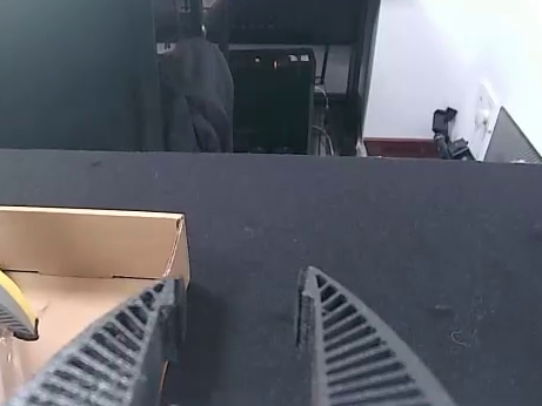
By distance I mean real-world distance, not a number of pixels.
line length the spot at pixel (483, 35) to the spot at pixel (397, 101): 462 millimeters
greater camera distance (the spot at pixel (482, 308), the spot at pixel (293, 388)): The spot at pixel (482, 308)
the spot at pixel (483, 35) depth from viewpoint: 1218 millimeters
